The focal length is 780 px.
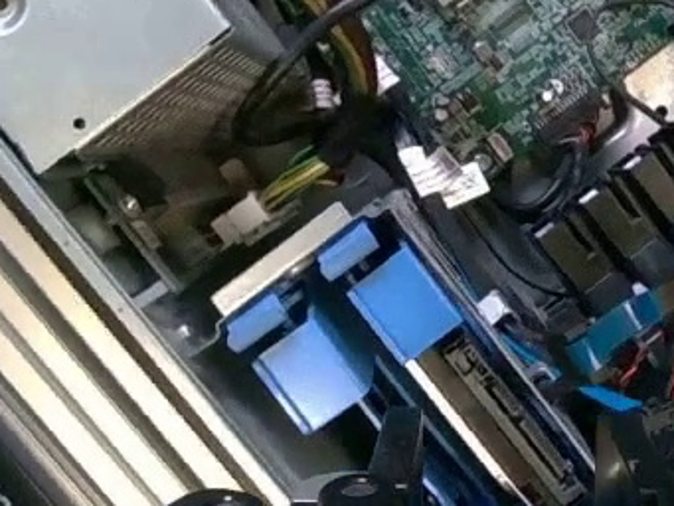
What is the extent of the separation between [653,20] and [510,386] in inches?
7.80

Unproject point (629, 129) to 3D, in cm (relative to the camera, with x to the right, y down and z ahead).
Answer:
(13.4, -5.7, 34.1)

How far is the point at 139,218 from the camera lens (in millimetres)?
241

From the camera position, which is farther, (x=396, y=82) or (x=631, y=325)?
(x=396, y=82)

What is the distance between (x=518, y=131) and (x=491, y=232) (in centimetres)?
5.0

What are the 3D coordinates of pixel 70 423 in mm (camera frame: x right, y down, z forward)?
(-128, 83, 404)

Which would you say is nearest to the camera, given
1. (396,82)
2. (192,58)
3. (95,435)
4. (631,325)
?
(631,325)

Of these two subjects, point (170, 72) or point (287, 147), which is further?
point (287, 147)

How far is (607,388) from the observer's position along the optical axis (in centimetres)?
26.6

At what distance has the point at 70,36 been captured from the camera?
0.674ft

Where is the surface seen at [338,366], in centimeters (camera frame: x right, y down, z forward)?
(0.1, 3.2, 22.1)

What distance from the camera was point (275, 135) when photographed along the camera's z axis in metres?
0.321

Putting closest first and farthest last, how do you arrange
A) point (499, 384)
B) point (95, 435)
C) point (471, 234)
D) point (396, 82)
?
point (499, 384), point (396, 82), point (471, 234), point (95, 435)

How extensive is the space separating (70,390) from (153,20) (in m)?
0.249

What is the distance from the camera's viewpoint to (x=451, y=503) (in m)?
0.248

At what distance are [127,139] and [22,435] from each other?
229 mm

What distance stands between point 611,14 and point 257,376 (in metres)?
0.226

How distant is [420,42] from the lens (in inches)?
13.48

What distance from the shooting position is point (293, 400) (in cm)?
22.3

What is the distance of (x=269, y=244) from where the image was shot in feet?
0.938

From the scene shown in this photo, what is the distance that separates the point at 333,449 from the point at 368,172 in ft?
0.352

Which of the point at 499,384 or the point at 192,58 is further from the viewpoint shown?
the point at 499,384

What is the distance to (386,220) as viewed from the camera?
21.9 centimetres
